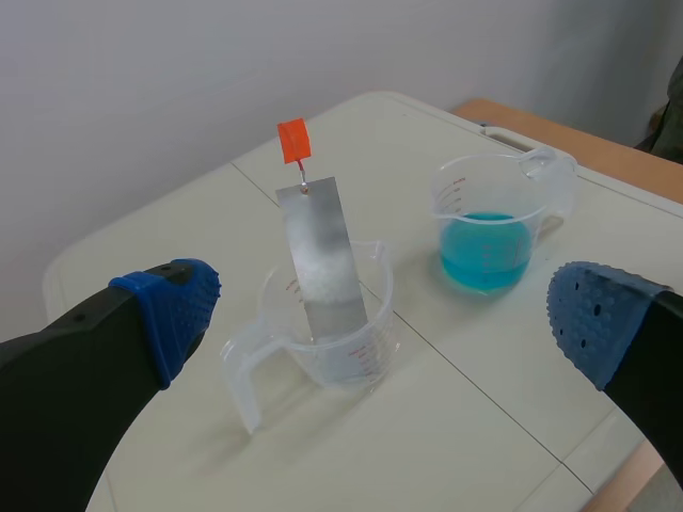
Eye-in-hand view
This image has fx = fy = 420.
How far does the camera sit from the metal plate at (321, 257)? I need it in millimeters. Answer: 314 mm
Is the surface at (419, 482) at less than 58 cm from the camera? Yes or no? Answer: yes
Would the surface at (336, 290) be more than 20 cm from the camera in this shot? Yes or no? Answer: yes
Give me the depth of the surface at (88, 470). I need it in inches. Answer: 2.9 in
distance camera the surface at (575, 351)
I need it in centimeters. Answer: 9.6 cm
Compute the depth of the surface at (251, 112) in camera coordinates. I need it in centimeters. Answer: 75.4 cm
